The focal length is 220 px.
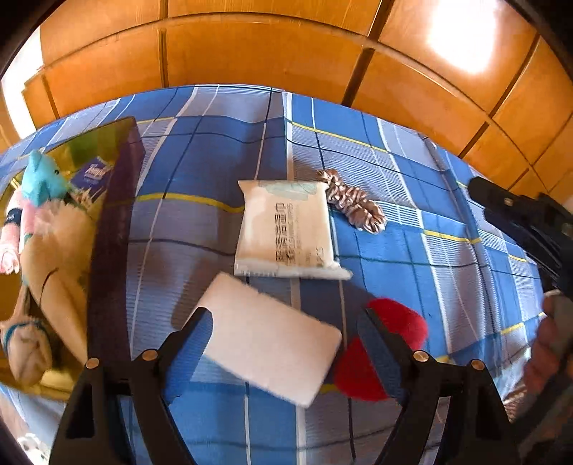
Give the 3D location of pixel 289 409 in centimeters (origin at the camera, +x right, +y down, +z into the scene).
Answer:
(0.3, 11.1, 12.4)

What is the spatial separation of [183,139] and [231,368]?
0.25m

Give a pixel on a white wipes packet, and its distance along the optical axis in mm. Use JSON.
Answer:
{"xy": [284, 229], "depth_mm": 171}

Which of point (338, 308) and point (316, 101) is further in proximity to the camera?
point (316, 101)

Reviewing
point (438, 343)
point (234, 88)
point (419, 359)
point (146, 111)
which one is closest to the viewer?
point (419, 359)

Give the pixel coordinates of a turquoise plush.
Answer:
(43, 178)

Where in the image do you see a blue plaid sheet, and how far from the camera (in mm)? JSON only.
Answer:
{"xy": [222, 150], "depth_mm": 228}

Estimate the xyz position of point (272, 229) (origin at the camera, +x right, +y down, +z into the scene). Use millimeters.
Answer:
(-10, -16, 169)

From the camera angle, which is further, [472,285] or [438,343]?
[472,285]

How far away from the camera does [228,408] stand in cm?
12.1

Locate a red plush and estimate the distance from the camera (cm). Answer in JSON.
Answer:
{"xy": [409, 324], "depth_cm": 14.0}

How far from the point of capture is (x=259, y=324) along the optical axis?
0.13 m

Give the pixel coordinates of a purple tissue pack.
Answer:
(93,175)

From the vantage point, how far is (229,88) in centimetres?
29.9

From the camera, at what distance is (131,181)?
170 mm

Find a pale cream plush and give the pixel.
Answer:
(53,243)

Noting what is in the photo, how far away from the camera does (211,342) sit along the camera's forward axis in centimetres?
12.4

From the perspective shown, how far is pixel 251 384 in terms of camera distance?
131mm

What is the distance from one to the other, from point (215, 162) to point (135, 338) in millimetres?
188

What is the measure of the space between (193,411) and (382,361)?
5.14 inches

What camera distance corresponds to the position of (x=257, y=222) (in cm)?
16.9

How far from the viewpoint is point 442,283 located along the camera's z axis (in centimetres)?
20.7

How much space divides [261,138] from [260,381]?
0.26 m
